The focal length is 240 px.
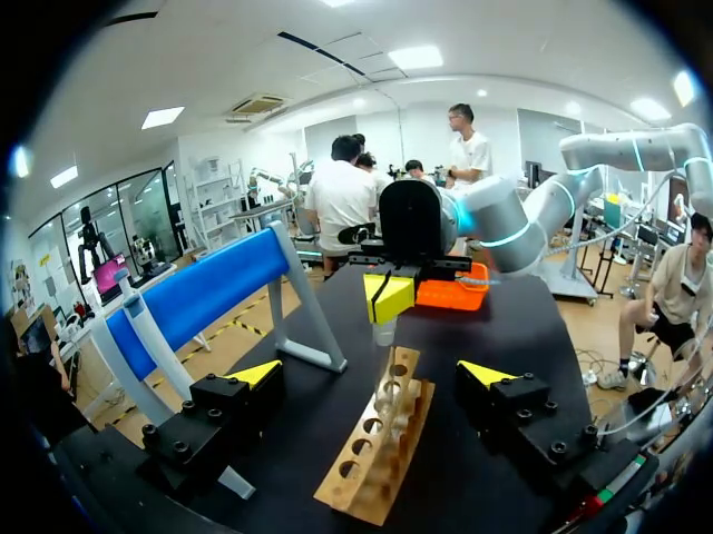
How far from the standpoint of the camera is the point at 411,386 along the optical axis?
0.349 m

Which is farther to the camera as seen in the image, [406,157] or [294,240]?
[406,157]

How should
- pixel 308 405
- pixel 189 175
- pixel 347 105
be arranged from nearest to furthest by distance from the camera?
pixel 308 405 → pixel 189 175 → pixel 347 105

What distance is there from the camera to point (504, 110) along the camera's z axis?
134.82 inches

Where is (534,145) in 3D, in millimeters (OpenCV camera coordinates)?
(3590, -2870, 3552)

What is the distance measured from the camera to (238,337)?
1.677 meters

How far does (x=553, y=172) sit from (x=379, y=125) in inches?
162.64

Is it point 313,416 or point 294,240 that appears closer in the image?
point 313,416

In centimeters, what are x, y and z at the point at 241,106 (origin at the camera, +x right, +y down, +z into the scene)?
(-206.1, -280.5, 267.7)

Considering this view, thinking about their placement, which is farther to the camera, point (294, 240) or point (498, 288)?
point (294, 240)

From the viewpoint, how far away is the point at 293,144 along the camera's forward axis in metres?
5.475

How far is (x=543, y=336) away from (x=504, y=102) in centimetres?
510.3

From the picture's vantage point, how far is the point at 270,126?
14.074 ft

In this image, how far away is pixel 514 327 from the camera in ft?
1.471

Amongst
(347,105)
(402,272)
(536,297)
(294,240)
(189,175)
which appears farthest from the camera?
(347,105)

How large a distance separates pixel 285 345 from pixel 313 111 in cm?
511.7

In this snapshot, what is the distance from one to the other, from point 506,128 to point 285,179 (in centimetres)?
449.5

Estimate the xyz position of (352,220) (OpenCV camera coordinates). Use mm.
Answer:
(-103, -390, 1583)

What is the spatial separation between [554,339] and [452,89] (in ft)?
14.313

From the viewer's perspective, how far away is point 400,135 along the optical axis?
4590mm

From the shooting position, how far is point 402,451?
24.6cm

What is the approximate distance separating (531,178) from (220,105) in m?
5.823

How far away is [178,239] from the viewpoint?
13.672 ft
